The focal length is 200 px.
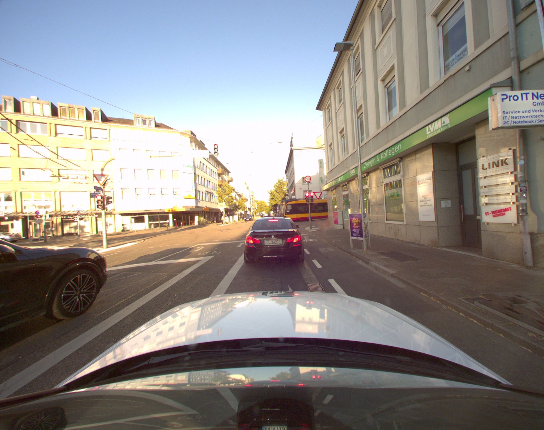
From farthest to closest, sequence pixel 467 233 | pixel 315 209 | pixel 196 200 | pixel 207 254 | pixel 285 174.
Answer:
pixel 285 174, pixel 196 200, pixel 315 209, pixel 207 254, pixel 467 233

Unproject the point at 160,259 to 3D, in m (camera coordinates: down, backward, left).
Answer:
(1.66, -7.42, 4.22)

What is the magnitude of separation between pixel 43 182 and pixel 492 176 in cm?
4380

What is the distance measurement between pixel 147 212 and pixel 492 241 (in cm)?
3653

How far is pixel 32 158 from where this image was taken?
91.1ft

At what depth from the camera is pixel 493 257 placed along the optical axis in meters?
4.76

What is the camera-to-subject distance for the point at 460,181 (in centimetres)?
627

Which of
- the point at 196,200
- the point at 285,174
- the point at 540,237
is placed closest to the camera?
the point at 540,237

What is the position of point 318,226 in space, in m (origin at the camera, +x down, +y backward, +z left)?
(1.19, -19.91, -4.16)

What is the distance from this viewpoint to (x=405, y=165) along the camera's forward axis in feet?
25.3

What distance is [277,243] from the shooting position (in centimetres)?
575

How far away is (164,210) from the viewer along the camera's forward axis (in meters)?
32.4

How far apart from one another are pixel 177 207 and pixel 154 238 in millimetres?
19029

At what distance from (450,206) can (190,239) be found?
13.9 metres

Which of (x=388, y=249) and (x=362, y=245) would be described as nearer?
(x=388, y=249)

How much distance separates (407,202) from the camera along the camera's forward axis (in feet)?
25.3

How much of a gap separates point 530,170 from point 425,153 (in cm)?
290

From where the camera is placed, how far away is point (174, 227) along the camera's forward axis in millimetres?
34521

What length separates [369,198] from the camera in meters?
10.7

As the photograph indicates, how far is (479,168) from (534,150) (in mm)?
996

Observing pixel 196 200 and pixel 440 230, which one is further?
pixel 196 200

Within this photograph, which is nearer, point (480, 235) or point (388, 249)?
point (480, 235)

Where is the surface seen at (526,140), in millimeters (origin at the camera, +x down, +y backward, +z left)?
(-1438, -4042, -4981)
